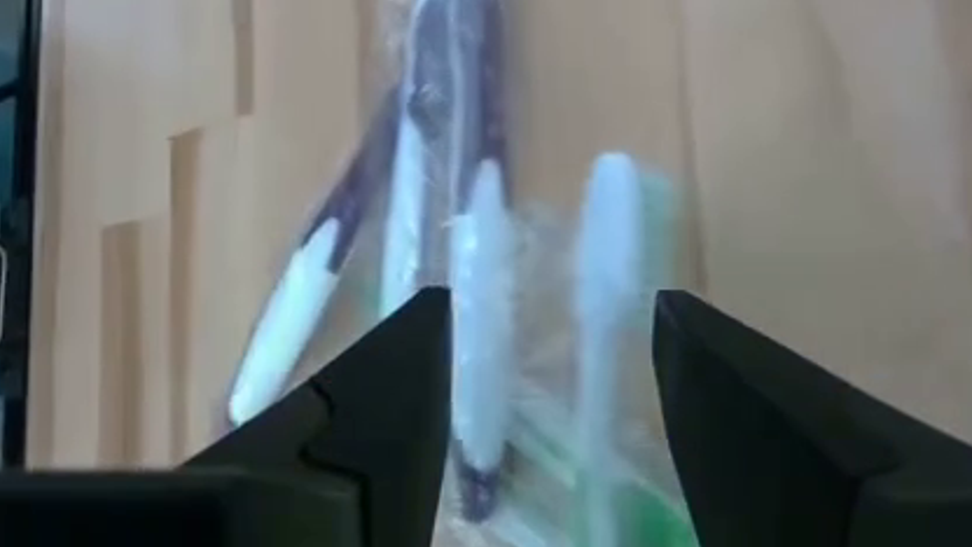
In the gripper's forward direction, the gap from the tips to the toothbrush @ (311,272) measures 73 mm.
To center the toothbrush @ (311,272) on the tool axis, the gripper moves 53 mm to the left and 30 mm down.
